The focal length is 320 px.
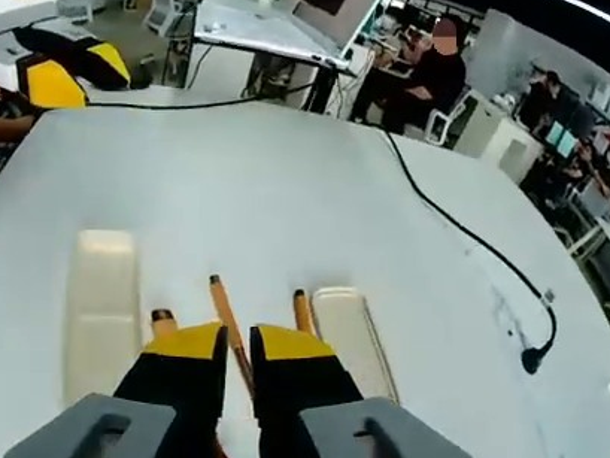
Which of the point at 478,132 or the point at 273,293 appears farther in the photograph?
the point at 478,132

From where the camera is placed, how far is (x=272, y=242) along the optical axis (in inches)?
11.70

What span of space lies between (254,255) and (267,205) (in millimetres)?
75

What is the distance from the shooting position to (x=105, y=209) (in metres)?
0.238

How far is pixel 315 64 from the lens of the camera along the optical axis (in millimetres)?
468

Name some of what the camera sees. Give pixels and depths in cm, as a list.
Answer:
- white table (260,199): 33.5 cm

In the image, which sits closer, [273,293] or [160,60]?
[273,293]

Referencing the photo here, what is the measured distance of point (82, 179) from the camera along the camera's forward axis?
24.8cm

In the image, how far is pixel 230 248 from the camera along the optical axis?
0.271 metres

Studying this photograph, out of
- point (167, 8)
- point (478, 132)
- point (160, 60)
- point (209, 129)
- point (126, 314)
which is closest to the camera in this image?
point (126, 314)

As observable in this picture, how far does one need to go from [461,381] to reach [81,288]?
0.342 m

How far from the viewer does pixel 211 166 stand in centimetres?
34.1

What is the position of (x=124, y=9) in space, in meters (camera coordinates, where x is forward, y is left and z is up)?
(3.429, 2.691, 3.408)

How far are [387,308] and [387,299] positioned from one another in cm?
1.1

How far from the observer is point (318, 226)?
1.119 feet

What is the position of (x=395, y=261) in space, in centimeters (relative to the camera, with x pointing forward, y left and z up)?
(34.9, -10.4, -3.9)

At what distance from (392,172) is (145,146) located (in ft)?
1.264

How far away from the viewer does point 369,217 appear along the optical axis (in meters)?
0.391
